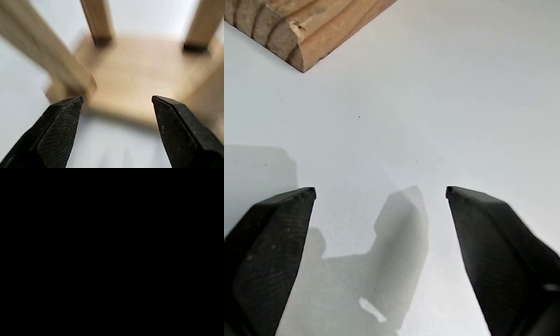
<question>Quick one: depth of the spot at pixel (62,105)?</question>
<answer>7.0 cm</answer>
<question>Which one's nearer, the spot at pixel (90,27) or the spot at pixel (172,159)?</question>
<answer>the spot at pixel (172,159)</answer>
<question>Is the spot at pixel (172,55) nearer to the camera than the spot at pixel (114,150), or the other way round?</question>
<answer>the spot at pixel (114,150)</answer>
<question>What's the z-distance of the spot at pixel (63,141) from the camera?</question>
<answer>6.6 cm</answer>
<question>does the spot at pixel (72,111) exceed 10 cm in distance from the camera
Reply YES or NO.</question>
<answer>NO</answer>
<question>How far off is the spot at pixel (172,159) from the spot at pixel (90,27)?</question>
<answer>21.6 cm</answer>
